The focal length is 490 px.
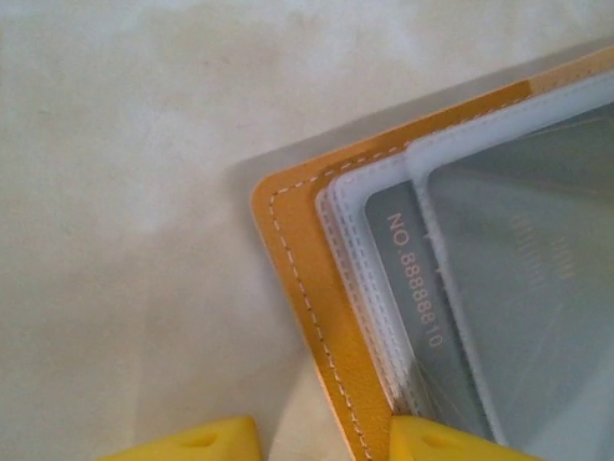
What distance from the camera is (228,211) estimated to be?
9.1 cm

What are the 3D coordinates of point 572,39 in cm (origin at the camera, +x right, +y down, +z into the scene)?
(5.6, -4.0, 10.4)

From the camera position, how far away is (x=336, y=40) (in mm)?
96

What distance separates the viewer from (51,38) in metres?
0.087

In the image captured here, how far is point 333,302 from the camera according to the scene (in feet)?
0.297

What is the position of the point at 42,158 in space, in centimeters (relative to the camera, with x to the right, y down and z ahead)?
(-4.6, -1.2, 8.6)

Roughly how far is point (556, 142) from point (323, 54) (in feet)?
0.161

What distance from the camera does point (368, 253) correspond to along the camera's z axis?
9.0 cm

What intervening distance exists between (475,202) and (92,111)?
72mm

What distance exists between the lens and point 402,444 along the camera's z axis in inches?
3.01

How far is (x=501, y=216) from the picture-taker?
0.310ft

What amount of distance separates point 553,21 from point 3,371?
12.6 centimetres

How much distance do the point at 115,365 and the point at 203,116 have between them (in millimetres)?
48

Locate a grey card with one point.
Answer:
(417, 288)

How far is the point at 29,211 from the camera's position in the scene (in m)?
0.086
